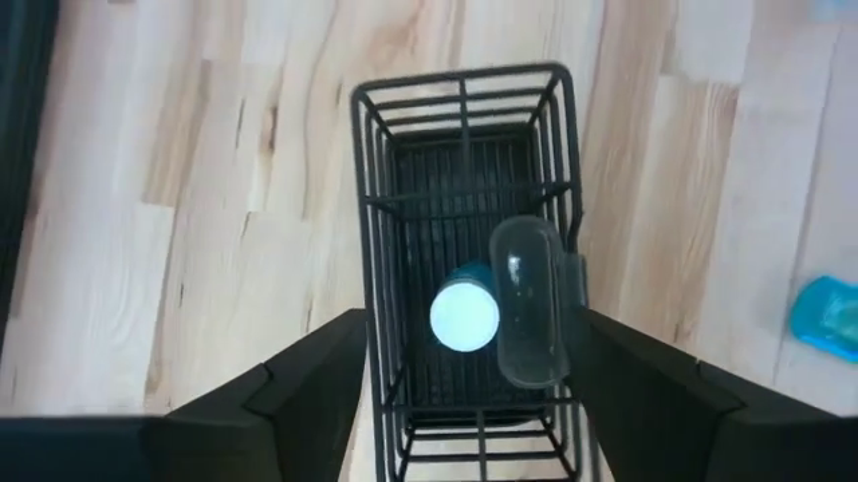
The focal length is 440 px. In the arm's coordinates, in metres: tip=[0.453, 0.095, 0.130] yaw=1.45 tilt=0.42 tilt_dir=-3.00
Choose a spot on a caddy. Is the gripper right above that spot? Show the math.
Caddy: pixel (463, 255)
Where the gripper would land: (474, 309)
Offset right in the image ≈ -0.008 m
Offset up in the image ≈ 0.020 m
Image right, in the arm's axes = (cos(yaw), sin(yaw)) = (cos(1.45), sin(1.45)) = (0.121, 0.993)
Image up, in the arm's axes = (-sin(yaw), cos(yaw)) = (-0.993, 0.121)
Move = offset right · image right + offset up · image up = -0.008 · (0.121, 0.993) + 0.020 · (-0.993, 0.121) = (-0.021, -0.006) m
Goal = tip + move = (0.453, 0.095) + (-0.021, -0.006) = (0.432, 0.089) m
Length of the move = √((-0.021)² + (-0.006)²) = 0.022 m
Lined up (within 0.02 m)? 0.022 ≥ 0.02, so no
